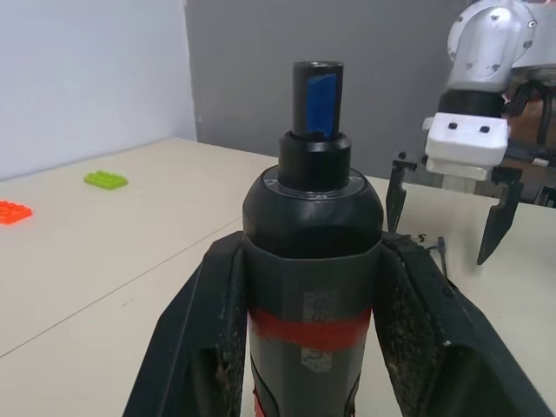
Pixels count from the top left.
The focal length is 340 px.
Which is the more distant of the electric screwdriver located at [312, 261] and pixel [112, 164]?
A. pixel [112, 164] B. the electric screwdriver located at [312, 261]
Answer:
A
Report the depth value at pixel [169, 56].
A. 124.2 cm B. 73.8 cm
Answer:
B
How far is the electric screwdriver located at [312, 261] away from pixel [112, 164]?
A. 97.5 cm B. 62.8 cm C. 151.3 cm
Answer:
B
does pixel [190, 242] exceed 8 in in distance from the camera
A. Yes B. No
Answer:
A
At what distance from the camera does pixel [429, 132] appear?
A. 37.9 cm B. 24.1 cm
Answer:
B
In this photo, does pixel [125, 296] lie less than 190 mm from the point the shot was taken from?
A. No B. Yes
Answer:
A
